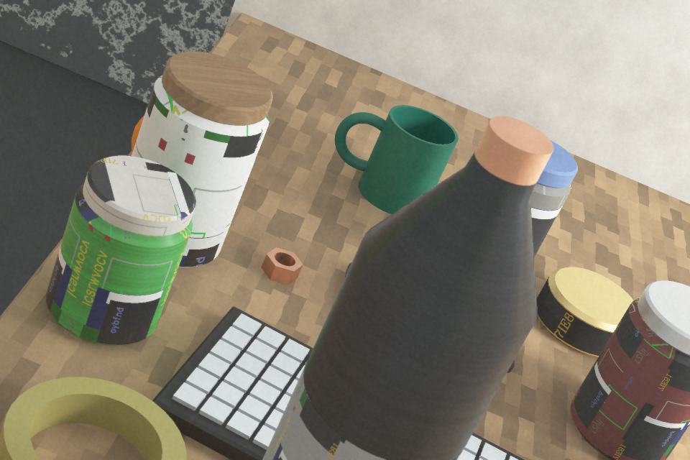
Of the jar at (121, 250) and the nut at (282, 266), the one with the larger depth is the nut.
The distance from the camera to the mug at (399, 154) is 106.4 cm.
Measured from the camera, pixel (112, 420) is 74.0 cm away.
The nut at (282, 266) lies at a distance from the mug at (399, 154) of about 18.6 cm.
